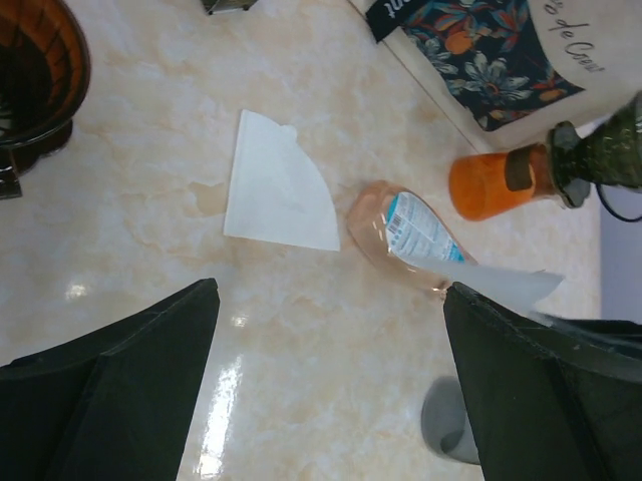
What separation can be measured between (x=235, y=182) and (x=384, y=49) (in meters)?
0.270

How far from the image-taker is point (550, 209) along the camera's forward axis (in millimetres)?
673

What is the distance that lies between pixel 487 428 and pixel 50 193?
287mm

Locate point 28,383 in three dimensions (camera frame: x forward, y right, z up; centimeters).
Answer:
(5.8, -4.4, -2.1)

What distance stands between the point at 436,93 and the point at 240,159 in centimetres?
30.2

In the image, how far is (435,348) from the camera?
0.464 m

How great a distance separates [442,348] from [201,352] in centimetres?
39.7

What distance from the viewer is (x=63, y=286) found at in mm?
258

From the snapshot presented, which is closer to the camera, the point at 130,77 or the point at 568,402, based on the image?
the point at 568,402

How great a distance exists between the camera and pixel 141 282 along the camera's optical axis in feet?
0.940

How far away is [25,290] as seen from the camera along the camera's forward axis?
24.6 cm

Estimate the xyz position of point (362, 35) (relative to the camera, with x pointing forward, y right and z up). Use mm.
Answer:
(451, 42, 238)

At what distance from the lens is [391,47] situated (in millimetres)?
473

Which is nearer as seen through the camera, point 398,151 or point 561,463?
point 561,463

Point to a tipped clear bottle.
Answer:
[398,237]

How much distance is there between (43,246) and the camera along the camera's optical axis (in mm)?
254

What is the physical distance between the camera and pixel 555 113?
46.7 cm

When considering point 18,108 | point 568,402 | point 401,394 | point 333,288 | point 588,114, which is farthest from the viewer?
point 588,114
